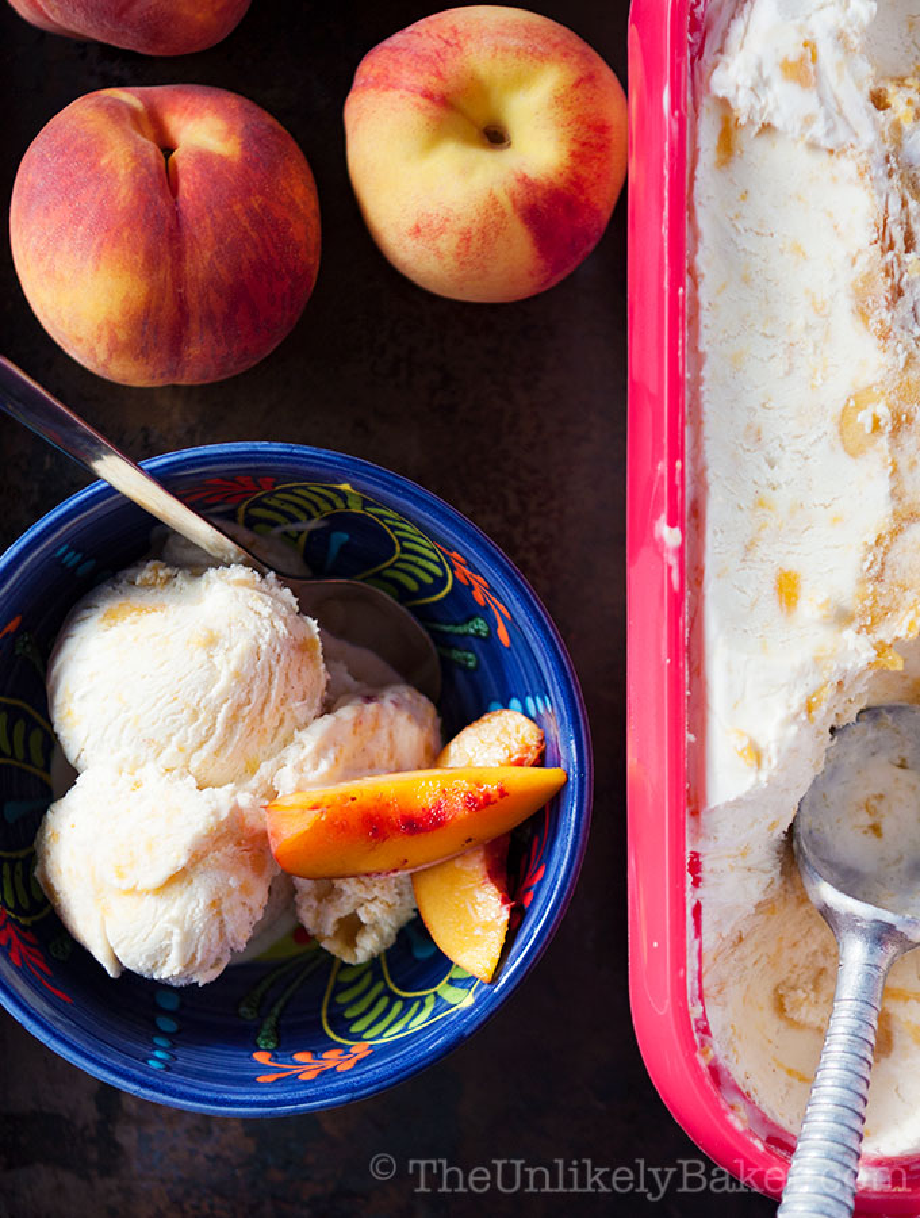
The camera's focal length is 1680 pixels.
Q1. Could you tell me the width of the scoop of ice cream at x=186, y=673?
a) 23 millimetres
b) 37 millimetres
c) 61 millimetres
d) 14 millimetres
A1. c)

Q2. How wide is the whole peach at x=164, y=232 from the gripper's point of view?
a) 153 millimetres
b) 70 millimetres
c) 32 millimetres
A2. b)

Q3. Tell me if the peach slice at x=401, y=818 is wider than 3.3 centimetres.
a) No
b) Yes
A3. a)

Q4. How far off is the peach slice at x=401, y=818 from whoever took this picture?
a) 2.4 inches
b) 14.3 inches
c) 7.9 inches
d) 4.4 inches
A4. b)

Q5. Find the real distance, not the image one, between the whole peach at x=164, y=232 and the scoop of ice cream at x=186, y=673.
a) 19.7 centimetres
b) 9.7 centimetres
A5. b)

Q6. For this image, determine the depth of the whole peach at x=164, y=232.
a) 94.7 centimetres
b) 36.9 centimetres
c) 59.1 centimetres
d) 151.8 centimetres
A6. b)

